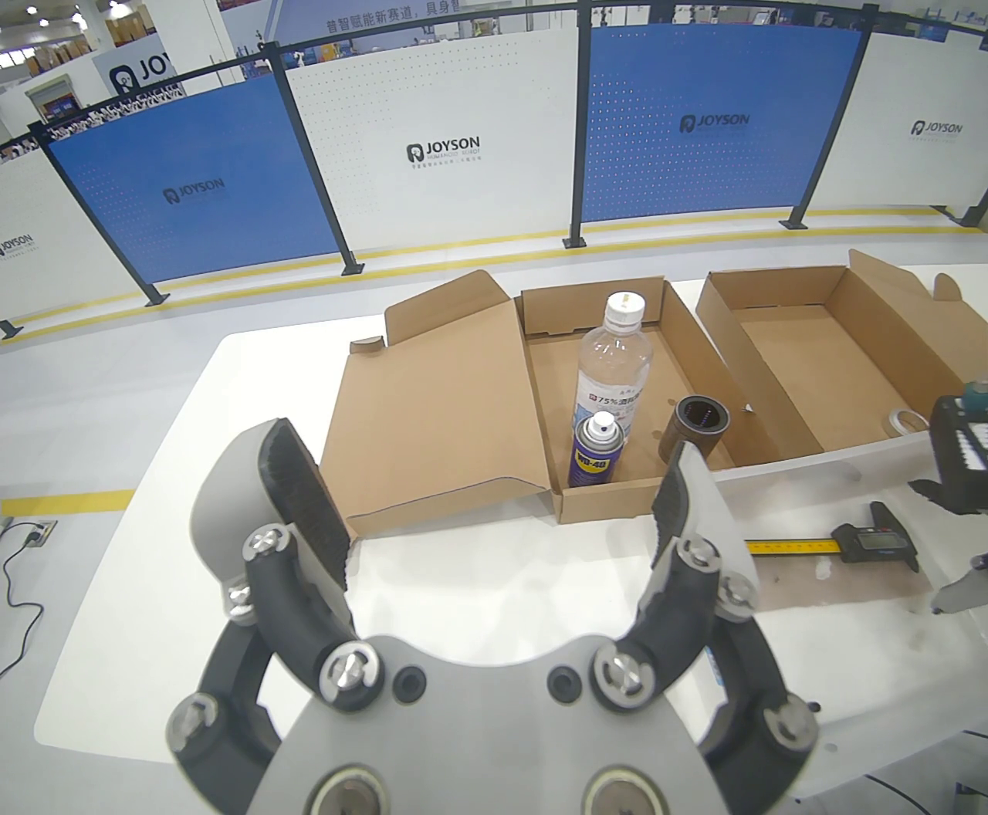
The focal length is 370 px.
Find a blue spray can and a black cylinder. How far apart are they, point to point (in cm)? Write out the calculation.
Blue spray can: at (594, 455), depth ≈ 32.5 cm
Black cylinder: at (695, 428), depth ≈ 34.9 cm
Gap across the image ≈ 10.6 cm
Depth gap = 34.9 - 32.5 = 2.4 cm
Straight-line distance = √(gap across the image² + depth gap²) = √(10.6² + 2.4²) = 10.9 cm
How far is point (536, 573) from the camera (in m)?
0.351
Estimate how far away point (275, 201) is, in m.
2.154
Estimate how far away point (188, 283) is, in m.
2.584
